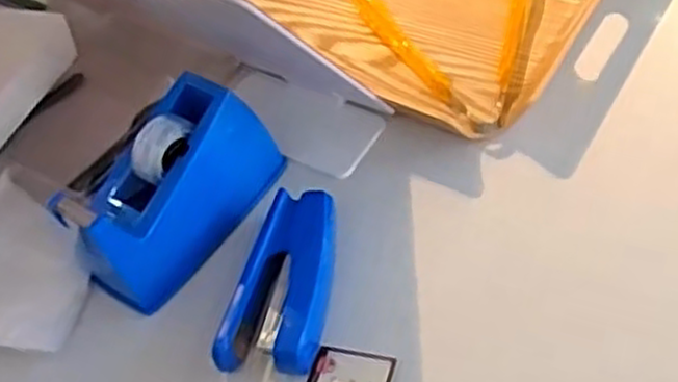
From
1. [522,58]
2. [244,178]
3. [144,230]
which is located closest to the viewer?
[144,230]

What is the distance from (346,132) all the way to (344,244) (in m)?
0.113

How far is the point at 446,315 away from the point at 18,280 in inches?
10.40

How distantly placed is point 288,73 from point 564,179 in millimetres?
226

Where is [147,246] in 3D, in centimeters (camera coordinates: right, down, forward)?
(-11.4, 3.2, 49.5)

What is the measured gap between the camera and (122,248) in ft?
1.593

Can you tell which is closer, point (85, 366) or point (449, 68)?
point (85, 366)

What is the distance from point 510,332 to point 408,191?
123mm

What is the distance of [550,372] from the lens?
46.0 centimetres

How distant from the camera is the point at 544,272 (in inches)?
19.63

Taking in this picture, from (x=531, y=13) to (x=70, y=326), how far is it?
41.0 cm

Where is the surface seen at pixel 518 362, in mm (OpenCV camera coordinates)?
(106, 101, 467)

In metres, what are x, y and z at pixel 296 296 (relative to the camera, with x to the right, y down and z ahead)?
(-0.024, 0.061, 0.478)

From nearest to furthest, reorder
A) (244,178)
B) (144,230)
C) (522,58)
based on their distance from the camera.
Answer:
(144,230), (244,178), (522,58)

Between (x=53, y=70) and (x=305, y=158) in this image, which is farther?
(x=305, y=158)

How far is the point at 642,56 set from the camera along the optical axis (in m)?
0.588

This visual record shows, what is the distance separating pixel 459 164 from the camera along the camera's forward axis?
555 millimetres

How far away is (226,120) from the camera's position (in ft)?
1.681

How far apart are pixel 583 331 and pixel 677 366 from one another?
0.056 meters

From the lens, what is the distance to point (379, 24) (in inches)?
24.84

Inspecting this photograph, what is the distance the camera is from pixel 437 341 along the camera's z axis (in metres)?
0.479

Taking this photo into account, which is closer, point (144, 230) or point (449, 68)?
point (144, 230)

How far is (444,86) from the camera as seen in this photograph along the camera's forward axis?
22.94 inches
